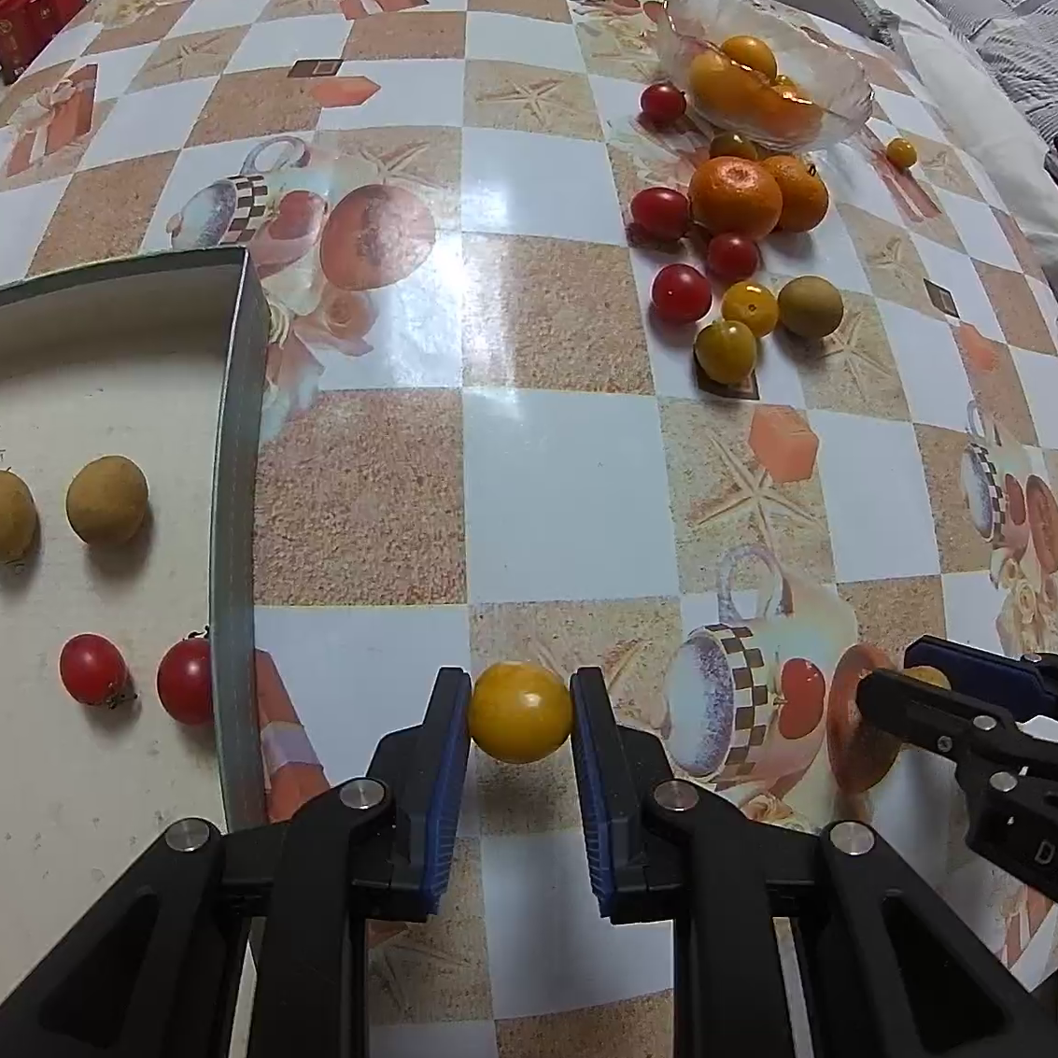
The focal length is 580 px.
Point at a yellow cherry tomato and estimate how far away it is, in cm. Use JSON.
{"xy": [520, 714], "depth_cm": 11.0}
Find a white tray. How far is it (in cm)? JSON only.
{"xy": [48, 421], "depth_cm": 14.1}
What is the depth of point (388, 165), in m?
0.190
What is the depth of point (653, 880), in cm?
6.7
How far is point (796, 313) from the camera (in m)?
0.188
